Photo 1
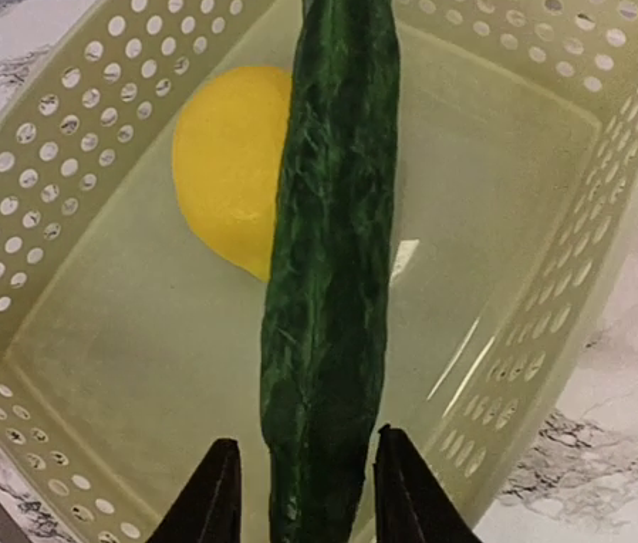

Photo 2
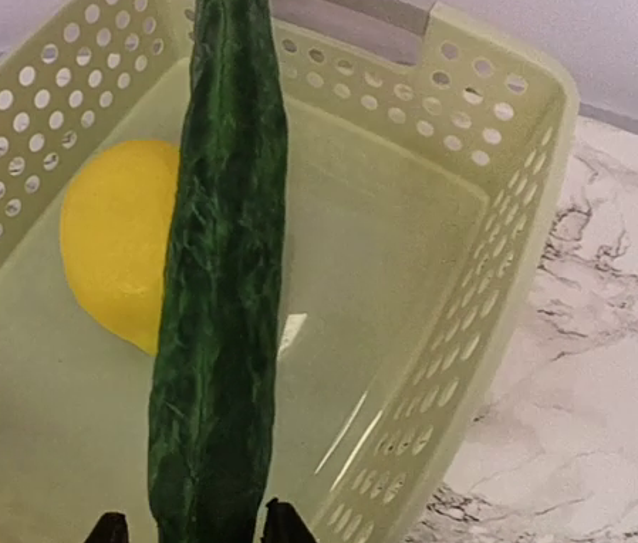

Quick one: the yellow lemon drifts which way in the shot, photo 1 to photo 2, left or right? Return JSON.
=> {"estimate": "left"}
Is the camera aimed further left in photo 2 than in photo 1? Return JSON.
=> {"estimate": "no"}
